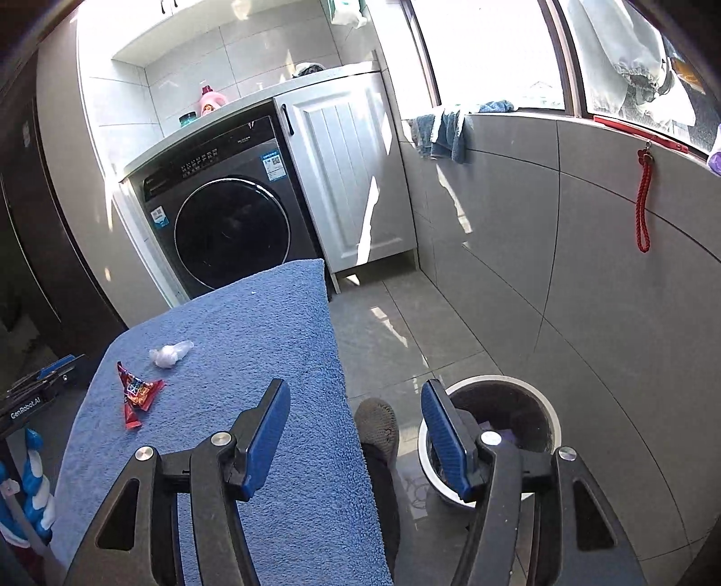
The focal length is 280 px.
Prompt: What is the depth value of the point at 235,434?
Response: Approximately 0.077 meters.

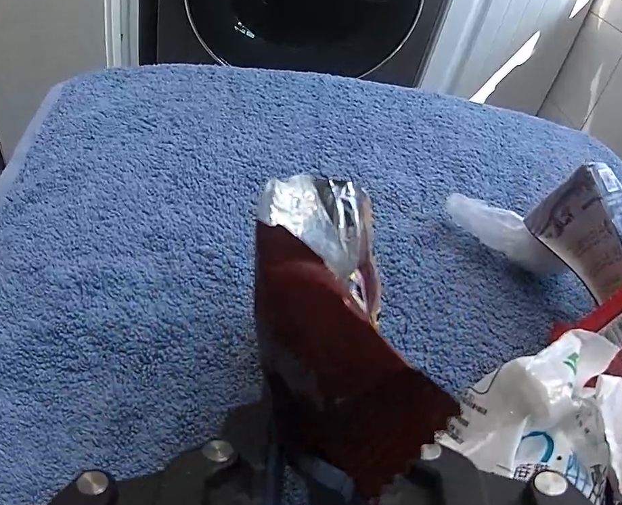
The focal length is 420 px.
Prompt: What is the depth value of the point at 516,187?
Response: Approximately 0.285 meters.

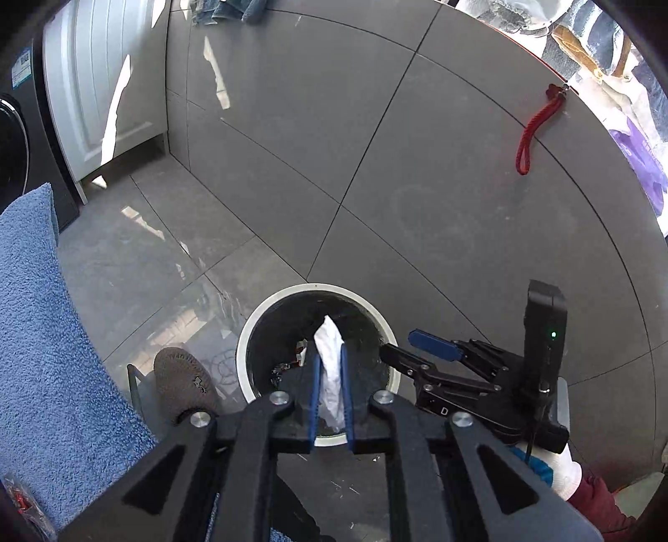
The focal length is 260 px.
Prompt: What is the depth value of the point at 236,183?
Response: Approximately 0.633 meters.

